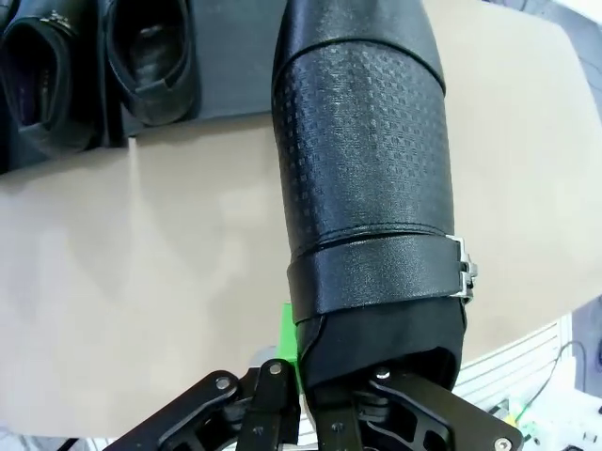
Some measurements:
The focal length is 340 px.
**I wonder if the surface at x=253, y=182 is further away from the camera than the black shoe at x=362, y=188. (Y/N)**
Y

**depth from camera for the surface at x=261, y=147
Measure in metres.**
0.39 metres

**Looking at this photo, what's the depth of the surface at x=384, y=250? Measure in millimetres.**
95 millimetres

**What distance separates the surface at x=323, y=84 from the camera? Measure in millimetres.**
104 millimetres

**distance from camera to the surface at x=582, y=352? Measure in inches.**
24 inches

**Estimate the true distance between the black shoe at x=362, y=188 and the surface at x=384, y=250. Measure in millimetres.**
19 millimetres

